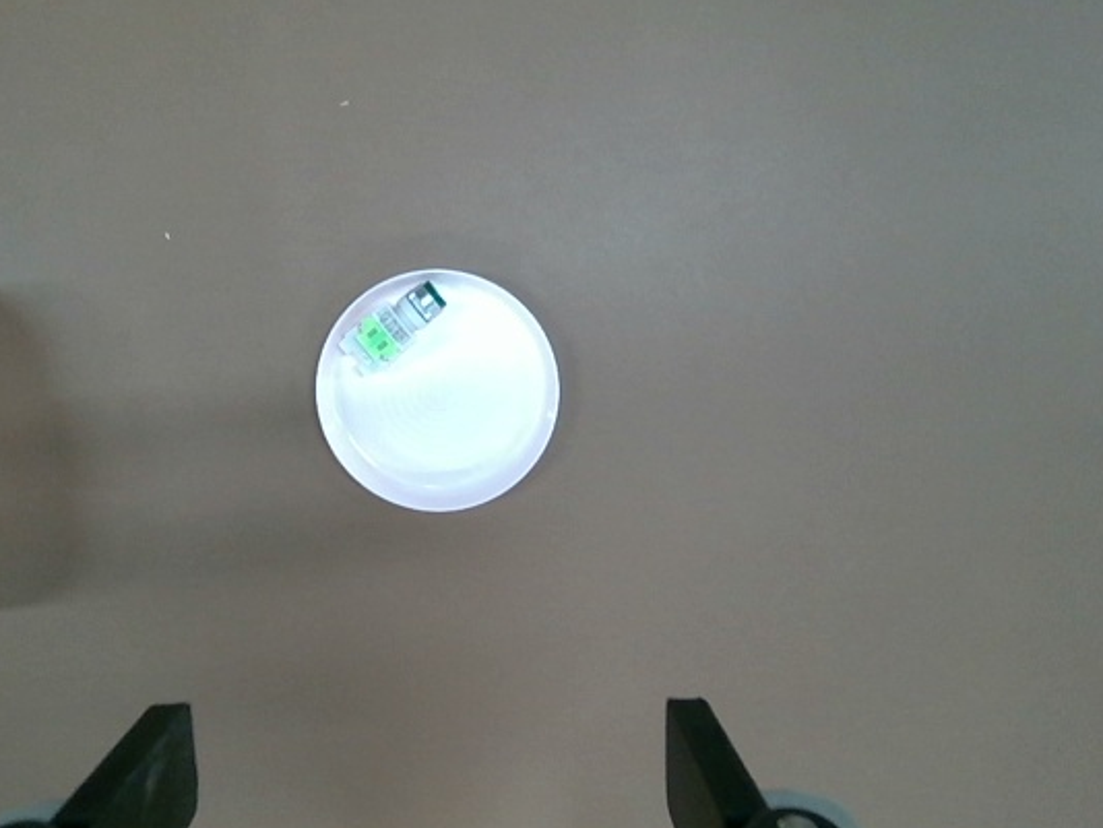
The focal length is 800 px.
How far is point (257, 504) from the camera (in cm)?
63.6
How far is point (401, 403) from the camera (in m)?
0.622
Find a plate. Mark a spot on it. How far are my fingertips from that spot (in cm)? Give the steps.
Where the fingertips would meet: pixel (430, 715), depth ≈ 16.4 cm
Plate: pixel (440, 430), depth ≈ 62.4 cm
Forward = object depth - fingertip depth = 62.4 - 16.4 = 46.0 cm
Right of the fingertips ≈ -2.2 cm
Down from the fingertips ≈ -5.5 cm
Distance = √(forward² + right² + down²) = √(46.0² + (-2.2)² + (-5.5)²) = 46.4 cm
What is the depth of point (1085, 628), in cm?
65.1
